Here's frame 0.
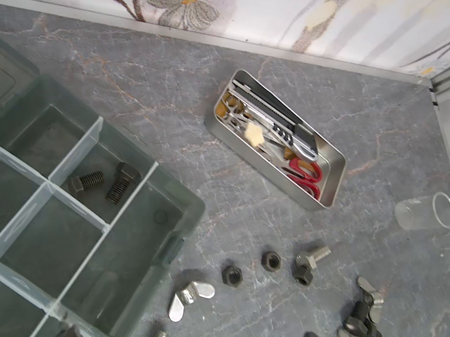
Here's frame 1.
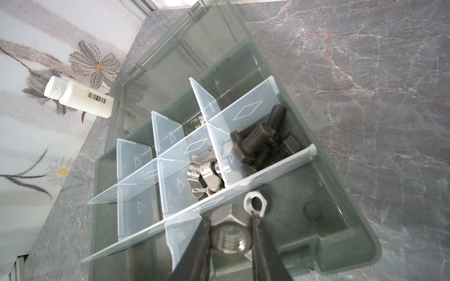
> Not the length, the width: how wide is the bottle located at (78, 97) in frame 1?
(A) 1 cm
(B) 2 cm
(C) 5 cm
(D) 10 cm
C
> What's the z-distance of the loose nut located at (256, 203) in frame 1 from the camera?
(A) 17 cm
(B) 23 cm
A
